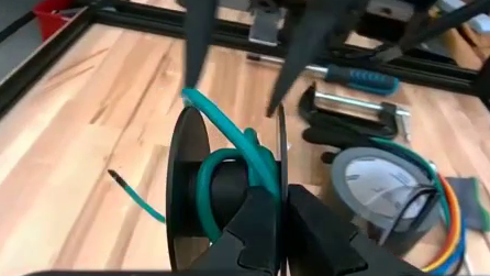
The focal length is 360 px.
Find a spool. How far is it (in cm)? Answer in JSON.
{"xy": [375, 180], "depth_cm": 37.4}
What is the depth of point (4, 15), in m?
2.20
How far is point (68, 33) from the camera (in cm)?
57.5
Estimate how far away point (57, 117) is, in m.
0.44
